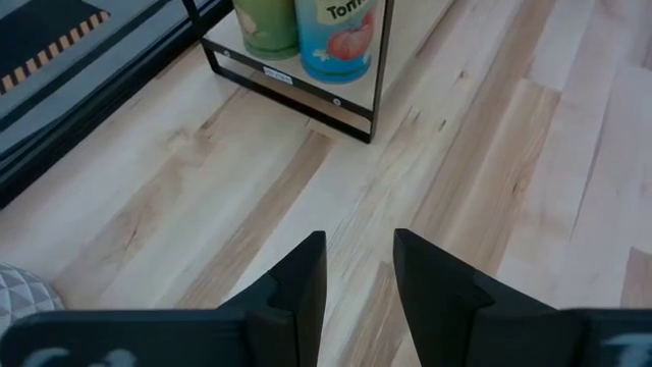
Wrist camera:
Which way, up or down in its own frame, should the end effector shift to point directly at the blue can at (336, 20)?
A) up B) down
A
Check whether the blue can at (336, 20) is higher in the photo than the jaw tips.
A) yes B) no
A
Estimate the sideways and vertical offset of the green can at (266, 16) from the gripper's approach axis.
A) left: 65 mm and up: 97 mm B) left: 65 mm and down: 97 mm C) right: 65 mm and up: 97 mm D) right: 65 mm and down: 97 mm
A
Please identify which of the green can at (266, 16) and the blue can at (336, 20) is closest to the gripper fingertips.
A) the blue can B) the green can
A
